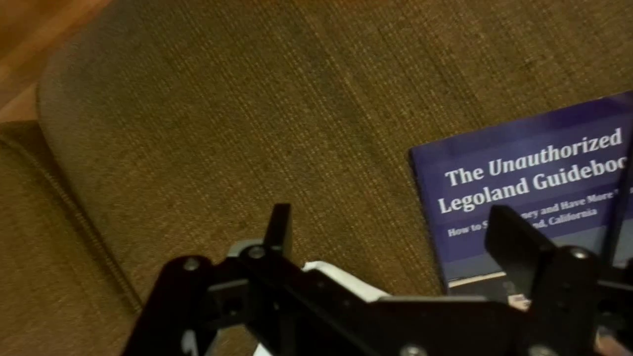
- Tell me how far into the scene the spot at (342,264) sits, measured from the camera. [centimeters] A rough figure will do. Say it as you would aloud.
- Twenty-eight centimetres.
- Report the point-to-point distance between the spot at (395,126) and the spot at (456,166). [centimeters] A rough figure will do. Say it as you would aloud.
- Five centimetres.
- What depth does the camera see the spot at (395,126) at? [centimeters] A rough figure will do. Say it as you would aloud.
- Twenty-seven centimetres.
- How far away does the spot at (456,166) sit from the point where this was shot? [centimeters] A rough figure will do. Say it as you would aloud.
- Twenty-seven centimetres.
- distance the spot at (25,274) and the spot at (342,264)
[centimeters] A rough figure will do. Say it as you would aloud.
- Twenty-seven centimetres.
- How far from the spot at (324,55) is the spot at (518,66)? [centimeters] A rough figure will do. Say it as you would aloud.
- Fourteen centimetres.
